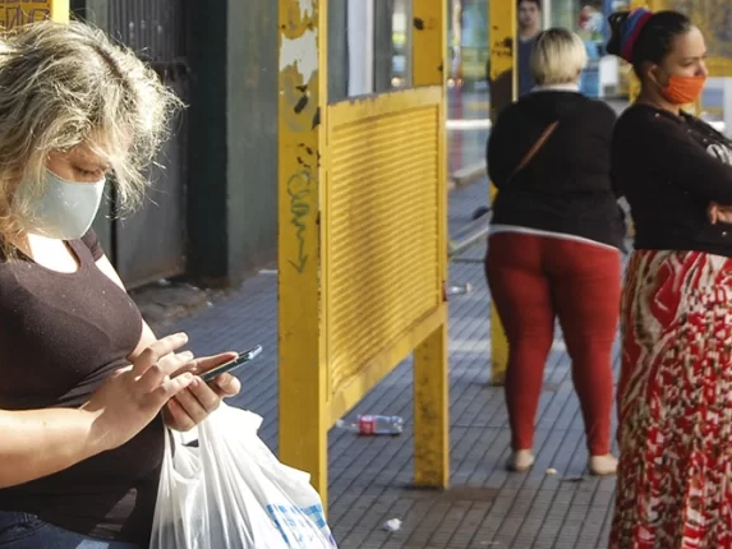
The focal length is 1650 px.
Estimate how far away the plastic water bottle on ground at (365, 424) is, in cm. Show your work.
Edge pixels: (335, 425), (403, 425)
Actual span ~ 30.0 cm
Apparent span = 403 - 335 = 68 px
Depth = focal length * actual span / apparent span = 1650 * 30.0 / 68 = 727.9 cm
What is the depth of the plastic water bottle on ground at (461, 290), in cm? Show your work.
Edge pixels: (446, 291), (473, 288)
Actual span ~ 17.9 cm
Apparent span = sqrt((473 - 446)**2 + (291 - 288)**2) = 27 px
Depth = focal length * actual span / apparent span = 1650 * 17.9 / 27 = 1093.9 cm
